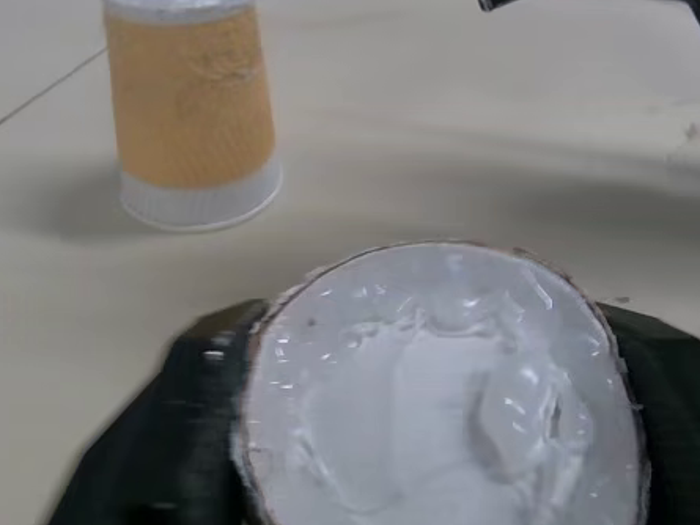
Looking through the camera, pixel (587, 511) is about 6.4 cm away.
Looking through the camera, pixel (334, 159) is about 29.3 cm away.
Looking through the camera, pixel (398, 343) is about 7.9 cm away.
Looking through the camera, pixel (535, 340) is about 7.8 cm away.
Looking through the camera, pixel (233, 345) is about 7.8 cm away.
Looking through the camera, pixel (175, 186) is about 23.6 cm away.
